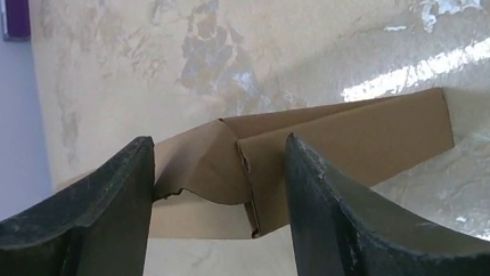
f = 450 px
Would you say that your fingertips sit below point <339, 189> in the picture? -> No.
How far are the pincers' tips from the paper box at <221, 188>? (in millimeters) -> 14 mm away.
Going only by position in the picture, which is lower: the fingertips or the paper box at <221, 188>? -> The paper box at <221, 188> is lower in the picture.
